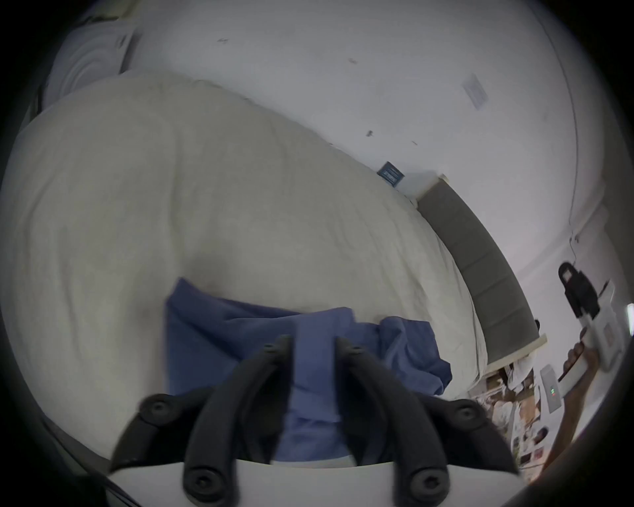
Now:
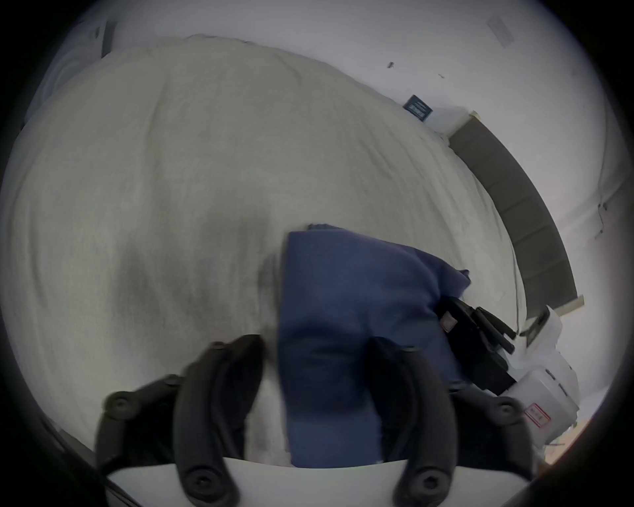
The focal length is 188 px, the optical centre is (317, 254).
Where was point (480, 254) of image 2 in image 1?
[432, 312]
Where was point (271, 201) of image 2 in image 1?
[260, 287]
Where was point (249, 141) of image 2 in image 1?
[245, 235]
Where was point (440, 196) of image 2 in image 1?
[395, 267]
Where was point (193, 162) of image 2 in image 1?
[206, 251]
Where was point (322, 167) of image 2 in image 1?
[295, 258]
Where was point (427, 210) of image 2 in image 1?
[379, 283]
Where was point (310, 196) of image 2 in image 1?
[285, 283]
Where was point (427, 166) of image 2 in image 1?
[387, 240]
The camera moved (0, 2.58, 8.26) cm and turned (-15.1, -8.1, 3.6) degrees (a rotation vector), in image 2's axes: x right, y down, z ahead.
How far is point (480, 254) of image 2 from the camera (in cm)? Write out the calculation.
Match in image 1: (432, 312)
Lens distortion: too large to triangulate
Depth by eye ≈ 34.6 cm
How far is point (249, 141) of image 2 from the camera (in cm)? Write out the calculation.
Match in image 1: (245, 235)
Lens distortion: too large to triangulate
Depth by eye ≈ 15.3 cm
